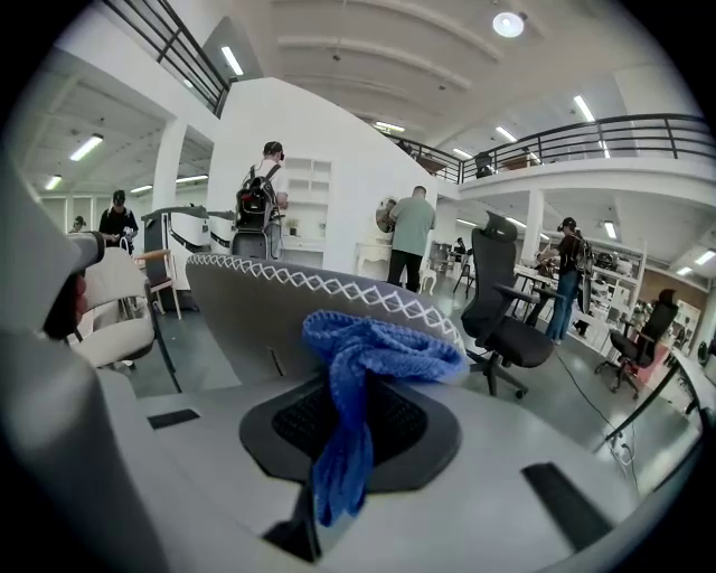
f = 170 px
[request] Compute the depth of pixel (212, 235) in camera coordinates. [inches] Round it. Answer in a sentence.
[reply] From the viewpoint of this photo, pixel (212, 235) is 64 in away.
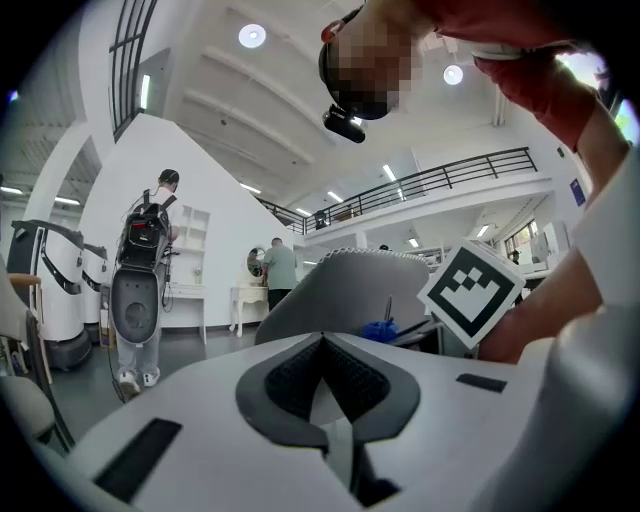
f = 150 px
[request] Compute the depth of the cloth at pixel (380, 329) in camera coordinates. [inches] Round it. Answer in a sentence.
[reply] From the viewpoint of this photo, the cloth at pixel (380, 329) is 8 in away.
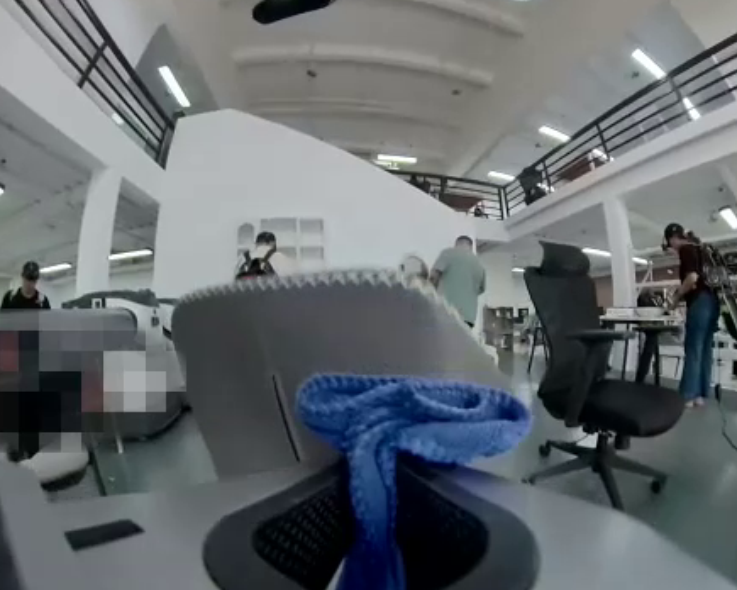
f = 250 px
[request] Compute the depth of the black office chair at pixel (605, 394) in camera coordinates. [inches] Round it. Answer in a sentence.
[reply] From the viewpoint of this photo, the black office chair at pixel (605, 394) is 28 in away.
